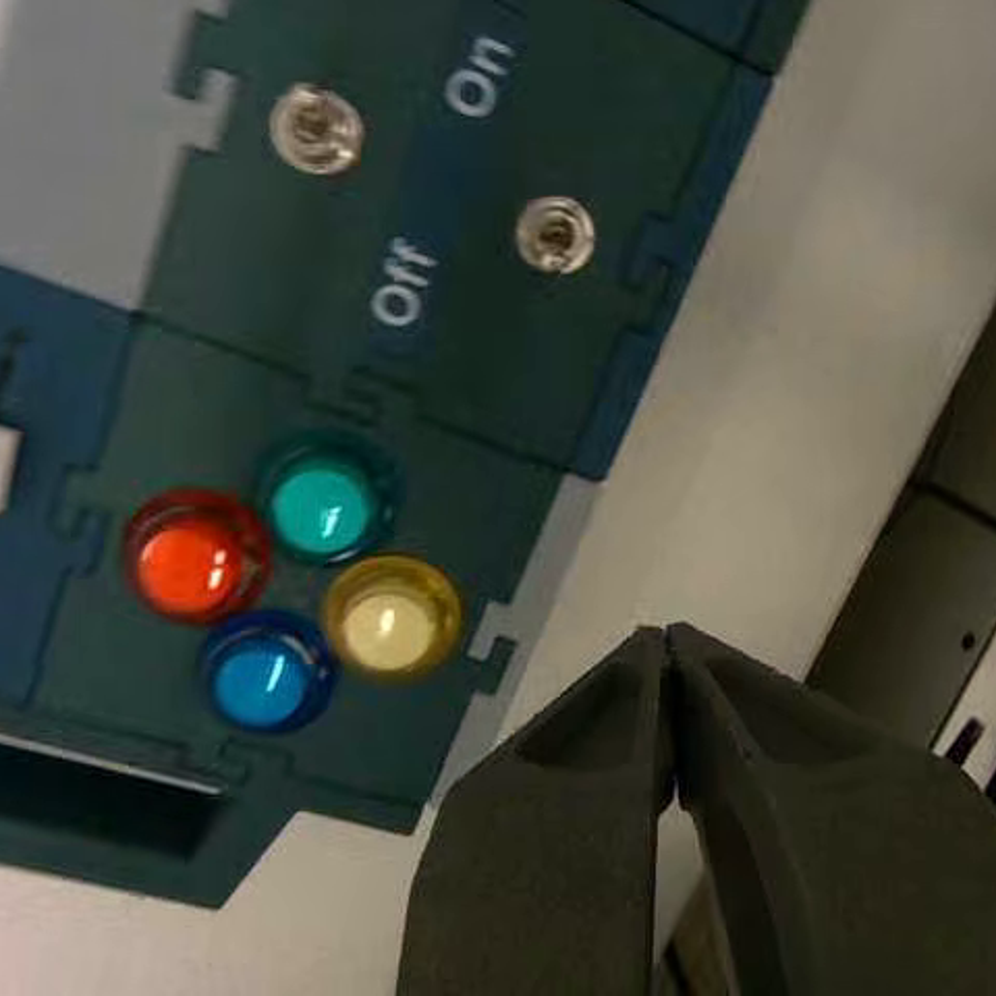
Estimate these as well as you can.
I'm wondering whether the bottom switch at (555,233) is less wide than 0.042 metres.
Yes

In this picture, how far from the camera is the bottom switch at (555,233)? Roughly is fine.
20 centimetres

